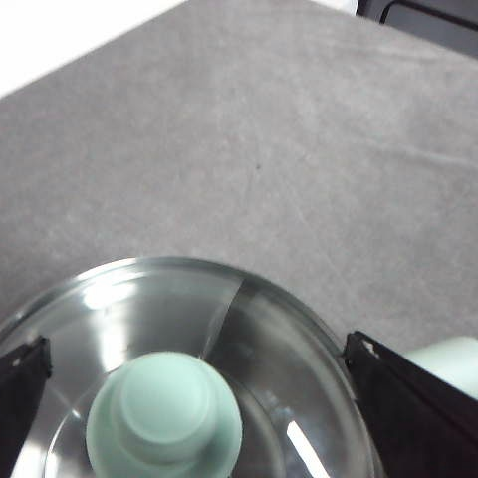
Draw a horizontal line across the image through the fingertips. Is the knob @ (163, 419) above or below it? below
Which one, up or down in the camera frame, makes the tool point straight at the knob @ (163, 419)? down
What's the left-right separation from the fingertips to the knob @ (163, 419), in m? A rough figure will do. left: 0.01
